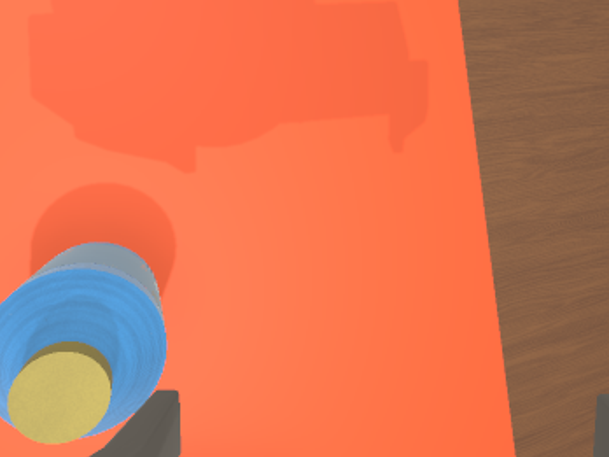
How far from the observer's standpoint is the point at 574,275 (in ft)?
4.171

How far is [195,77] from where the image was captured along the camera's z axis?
349mm

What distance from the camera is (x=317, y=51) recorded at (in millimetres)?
370

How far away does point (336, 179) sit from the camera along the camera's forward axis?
38.1 centimetres

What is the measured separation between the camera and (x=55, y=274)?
0.757 ft

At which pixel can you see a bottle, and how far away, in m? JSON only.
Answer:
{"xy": [81, 326], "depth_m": 0.212}

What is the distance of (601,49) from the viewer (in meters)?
1.248

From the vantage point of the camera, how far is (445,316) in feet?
1.354

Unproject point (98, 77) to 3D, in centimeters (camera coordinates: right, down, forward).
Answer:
(-12.2, -9.0, 33.4)

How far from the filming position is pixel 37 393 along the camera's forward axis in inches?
7.37
